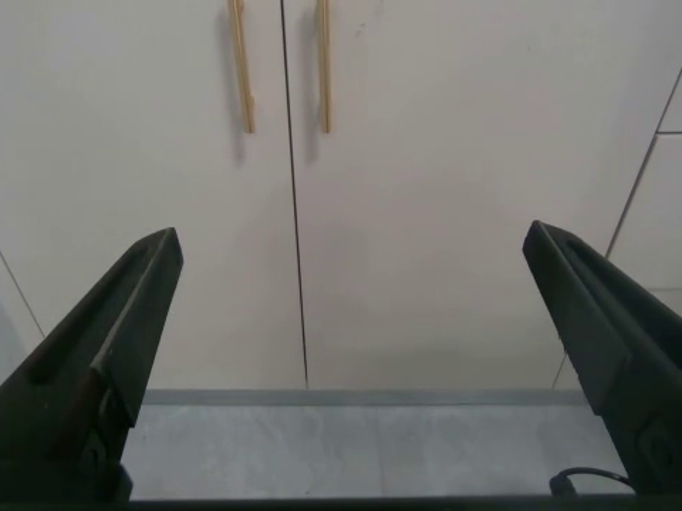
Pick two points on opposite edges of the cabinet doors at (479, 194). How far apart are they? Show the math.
Physical size ≈ 35.8 cm
Edges: (297, 194), (628, 194)
Apparent size = 628 − 297 = 331 px
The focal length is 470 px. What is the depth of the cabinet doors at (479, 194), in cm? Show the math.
Distance = focal length × physical size ÷ apparent size = 470 × 35.8 ÷ 331 = 50.8 cm
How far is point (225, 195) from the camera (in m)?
0.502
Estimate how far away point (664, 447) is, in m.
0.075
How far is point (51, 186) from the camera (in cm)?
49.8
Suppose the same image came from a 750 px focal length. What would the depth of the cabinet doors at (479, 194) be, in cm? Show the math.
Distance = focal length × physical size ÷ apparent size = 750 × 35.8 ÷ 331 = 81.1 cm
